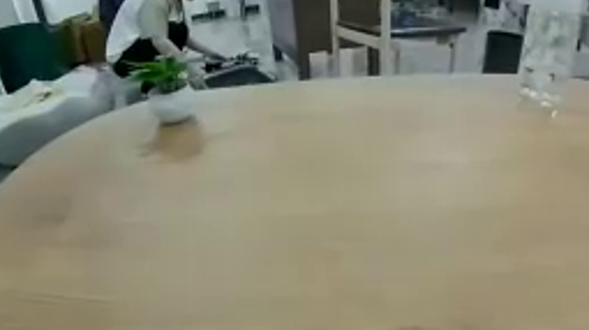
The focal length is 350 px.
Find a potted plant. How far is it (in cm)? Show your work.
Pixel: (165, 77)
Edges: (156, 58), (172, 123)
Apparent span = √((172 - 156)² + (123 - 58)²) = 67 px
True span ≈ 8.3 cm
Distance from the camera = focal length × true span / apparent span = 350 × 8.3 / 67 = 43.4 cm
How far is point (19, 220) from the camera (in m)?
0.303
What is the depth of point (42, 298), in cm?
21.7
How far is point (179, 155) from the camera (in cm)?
36.6
